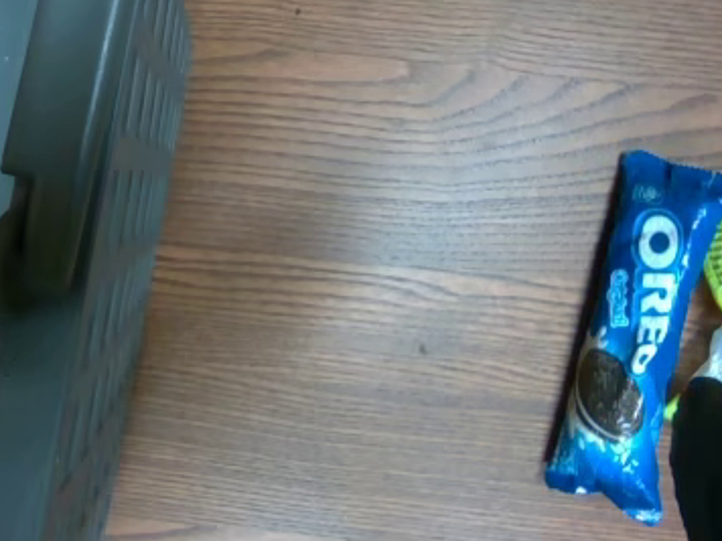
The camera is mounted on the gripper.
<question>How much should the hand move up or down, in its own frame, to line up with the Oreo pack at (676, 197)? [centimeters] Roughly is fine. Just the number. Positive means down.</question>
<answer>10</answer>
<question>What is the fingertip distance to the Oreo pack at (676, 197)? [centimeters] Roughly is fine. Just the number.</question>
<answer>34</answer>
